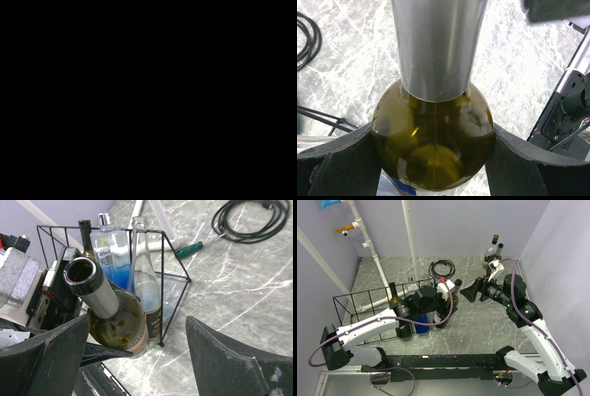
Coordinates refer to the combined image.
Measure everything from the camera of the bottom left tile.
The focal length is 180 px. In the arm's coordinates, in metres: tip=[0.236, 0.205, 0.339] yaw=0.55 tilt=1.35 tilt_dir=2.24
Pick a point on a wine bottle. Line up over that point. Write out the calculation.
Wine bottle: pixel (119, 319)
Where the gripper would land: (206, 359)
Error right in the picture ≈ -0.039 m
Error up in the picture ≈ 0.015 m
Picture right, in the arm's axes = (cos(yaw), sin(yaw)) = (cos(0.55), sin(0.55)) = (0.853, 0.523)
Picture up, in the arm's axes = (-sin(yaw), cos(yaw)) = (-0.523, 0.853)
Move = error right × picture right + error up × picture up = -0.039 × (0.853, 0.523) + 0.015 × (-0.523, 0.853) = (-0.041, -0.008) m
Target = tip + move = (0.236, 0.205) + (-0.041, -0.008) = (0.195, 0.197) m
Length of the move = √((-0.041)² + (-0.008)²) = 0.042 m
Lined up to begin with (within 0.02 m)? 0.042 ≥ 0.02, so no
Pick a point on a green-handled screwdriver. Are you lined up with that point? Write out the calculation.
Green-handled screwdriver: pixel (188, 249)
Where the gripper would land: (206, 359)
Error right in the picture ≈ -0.002 m
Error up in the picture ≈ 0.303 m
Picture right, in the arm's axes = (cos(yaw), sin(yaw)) = (cos(0.55), sin(0.55)) = (0.853, 0.523)
Picture up, in the arm's axes = (-sin(yaw), cos(yaw)) = (-0.523, 0.853)
Move = error right × picture right + error up × picture up = -0.002 × (0.853, 0.523) + 0.303 × (-0.523, 0.853) = (-0.160, 0.257) m
Target = tip + move = (0.236, 0.205) + (-0.160, 0.257) = (0.076, 0.462) m
Length of the move = √((-0.160)² + 0.257²) = 0.303 m
Lined up (within 0.02 m)? 0.303 ≥ 0.02, so no
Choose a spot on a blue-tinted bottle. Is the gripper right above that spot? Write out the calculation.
Blue-tinted bottle: pixel (110, 247)
Where the gripper would land: (206, 359)
Error right in the picture ≈ -0.133 m
Error up in the picture ≈ 0.214 m
Picture right, in the arm's axes = (cos(yaw), sin(yaw)) = (cos(0.55), sin(0.55)) = (0.853, 0.523)
Picture up, in the arm's axes = (-sin(yaw), cos(yaw)) = (-0.523, 0.853)
Move = error right × picture right + error up × picture up = -0.133 × (0.853, 0.523) + 0.214 × (-0.523, 0.853) = (-0.225, 0.113) m
Target = tip + move = (0.236, 0.205) + (-0.225, 0.113) = (0.011, 0.318) m
Length of the move = √((-0.225)² + 0.113²) = 0.252 m
Lined up (within 0.02 m)? 0.252 ≥ 0.02, so no
